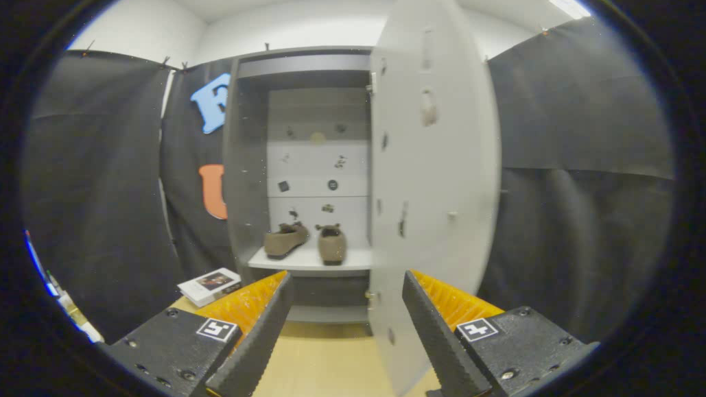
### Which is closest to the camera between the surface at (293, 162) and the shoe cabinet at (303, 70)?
The shoe cabinet at (303, 70) is closer to the camera.

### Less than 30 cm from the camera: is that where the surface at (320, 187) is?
No

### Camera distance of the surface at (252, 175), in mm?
The surface at (252, 175) sits about 618 mm away.

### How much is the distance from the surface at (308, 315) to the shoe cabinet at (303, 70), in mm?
That's roughly 822 mm.

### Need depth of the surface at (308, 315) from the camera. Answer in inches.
Approximately 23.2 in.

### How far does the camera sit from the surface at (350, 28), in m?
Its depth is about 0.978 m.

